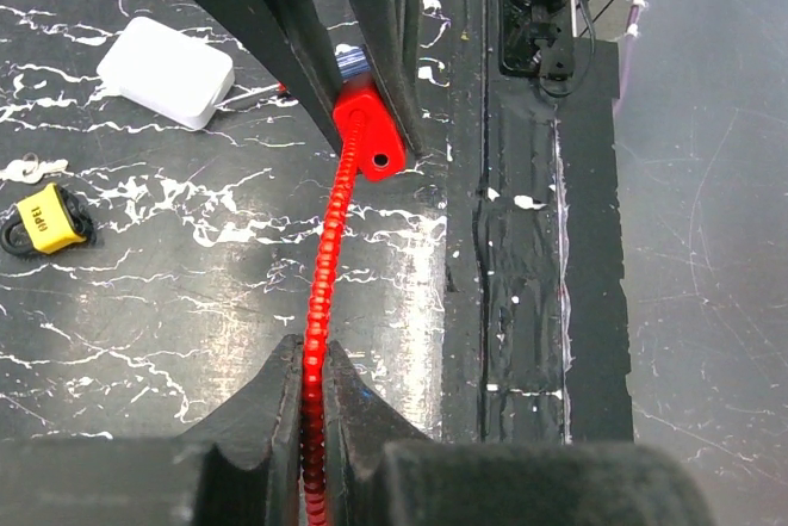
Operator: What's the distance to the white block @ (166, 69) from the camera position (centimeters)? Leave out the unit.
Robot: 45.1
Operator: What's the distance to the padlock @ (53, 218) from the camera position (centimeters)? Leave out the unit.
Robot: 40.7
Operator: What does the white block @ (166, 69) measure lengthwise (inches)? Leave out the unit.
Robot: 4.3
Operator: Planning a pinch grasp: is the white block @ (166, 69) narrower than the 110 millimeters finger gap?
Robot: Yes
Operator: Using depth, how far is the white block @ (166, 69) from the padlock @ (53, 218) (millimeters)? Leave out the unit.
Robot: 163
